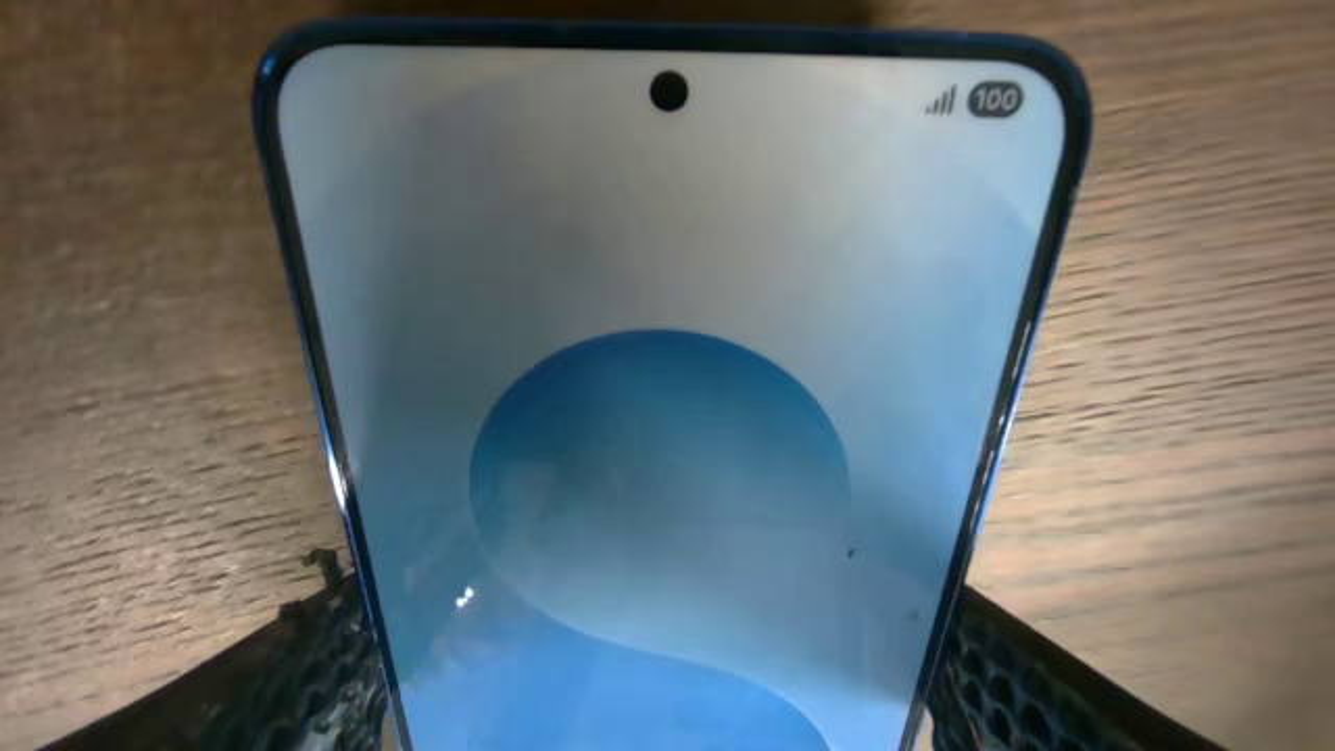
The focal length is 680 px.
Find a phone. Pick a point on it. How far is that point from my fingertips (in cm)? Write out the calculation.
Where the fingertips would meet: pixel (662, 616), depth ~ 9.5 cm
Phone: pixel (670, 243), depth ~ 6.6 cm
Ahead = object depth - fingertip depth = 6.6 - 9.5 = -2.9 cm
Right of the fingertips ~ 0.1 cm
Down from the fingertips ~ -4.7 cm
Distance = sqrt(ahead**2 + right**2 + down**2) = sqrt((-2.9)**2 + 0.1**2 + (-4.7)**2) = 5.5 cm
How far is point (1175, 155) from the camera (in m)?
0.087
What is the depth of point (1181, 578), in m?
0.128
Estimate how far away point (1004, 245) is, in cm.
6.7
